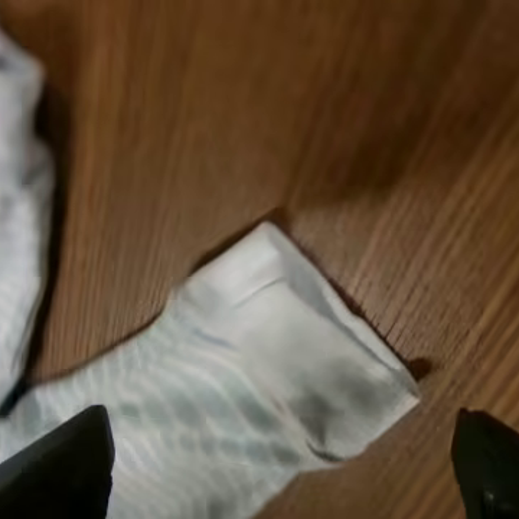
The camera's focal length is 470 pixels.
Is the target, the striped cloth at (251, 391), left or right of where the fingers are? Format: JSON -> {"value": "left"}
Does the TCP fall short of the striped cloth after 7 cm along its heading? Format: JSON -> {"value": false}
